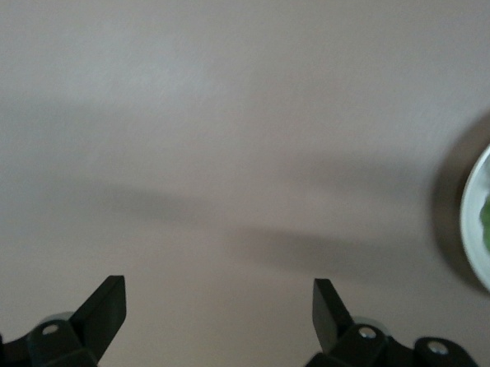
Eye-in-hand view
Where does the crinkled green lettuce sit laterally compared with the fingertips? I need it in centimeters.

Right by 23.0cm.

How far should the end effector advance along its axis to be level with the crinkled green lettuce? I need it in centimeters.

11.7cm.

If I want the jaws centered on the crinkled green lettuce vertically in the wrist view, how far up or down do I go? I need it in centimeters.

Up by 1.2cm.

